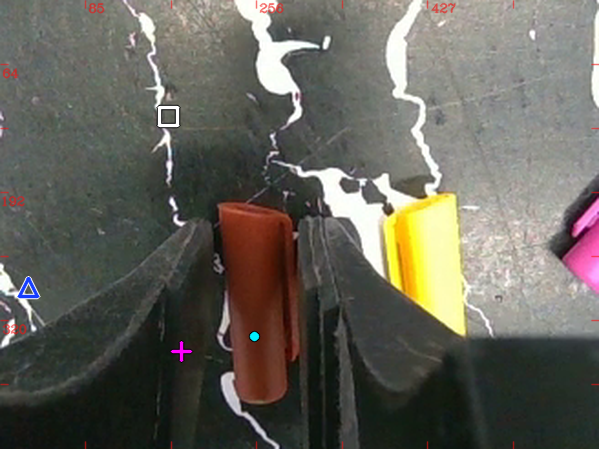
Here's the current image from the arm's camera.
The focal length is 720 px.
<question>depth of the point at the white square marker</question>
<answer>14.7cm</answer>
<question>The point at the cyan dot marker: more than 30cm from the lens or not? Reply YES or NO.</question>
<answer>NO</answer>
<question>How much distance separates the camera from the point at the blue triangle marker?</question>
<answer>15.6cm</answer>
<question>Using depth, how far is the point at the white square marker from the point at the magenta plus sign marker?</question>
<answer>6.0cm</answer>
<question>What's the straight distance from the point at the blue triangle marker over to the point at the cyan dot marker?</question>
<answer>5.1cm</answer>
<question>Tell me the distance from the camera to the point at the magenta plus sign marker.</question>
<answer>10.4cm</answer>
